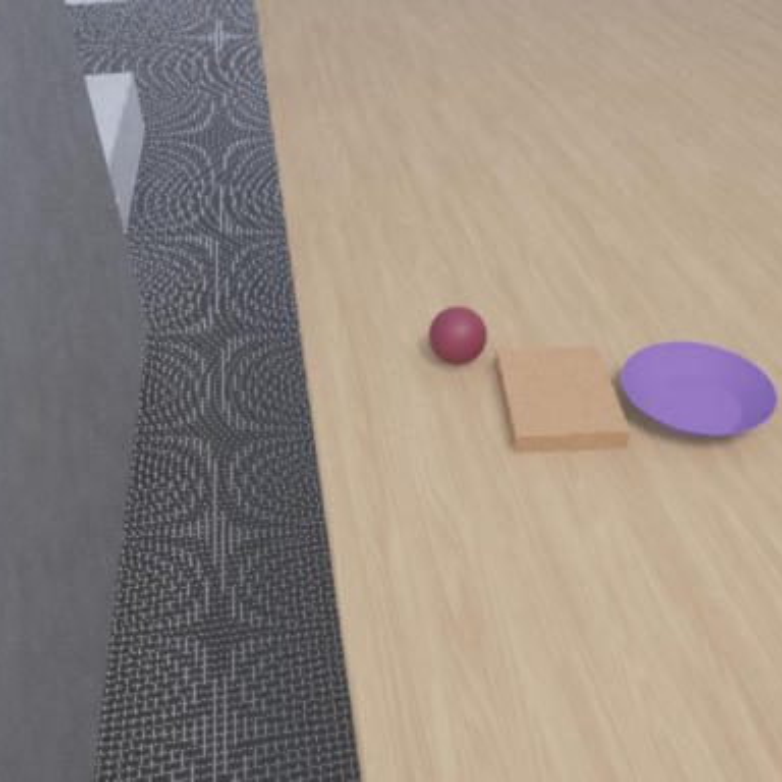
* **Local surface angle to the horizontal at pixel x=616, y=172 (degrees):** 0
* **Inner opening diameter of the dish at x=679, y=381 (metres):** 0.098
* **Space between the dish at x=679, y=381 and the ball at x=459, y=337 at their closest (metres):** 0.097
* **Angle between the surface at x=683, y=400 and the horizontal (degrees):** 0
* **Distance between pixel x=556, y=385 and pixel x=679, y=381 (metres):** 0.094
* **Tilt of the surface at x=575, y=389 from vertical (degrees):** 90
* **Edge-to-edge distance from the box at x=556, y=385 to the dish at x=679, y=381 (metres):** 0.006
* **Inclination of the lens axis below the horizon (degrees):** 39
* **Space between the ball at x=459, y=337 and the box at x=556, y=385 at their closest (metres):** 0.008
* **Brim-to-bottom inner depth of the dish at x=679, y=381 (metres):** 0.017
